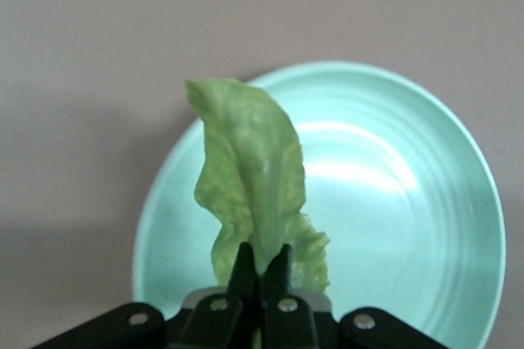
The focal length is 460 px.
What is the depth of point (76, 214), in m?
0.224
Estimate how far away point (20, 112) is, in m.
0.220
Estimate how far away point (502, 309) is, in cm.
29.6
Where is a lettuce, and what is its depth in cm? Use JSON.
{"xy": [251, 183], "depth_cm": 13.6}
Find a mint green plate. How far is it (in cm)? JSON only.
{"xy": [402, 194], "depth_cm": 27.0}
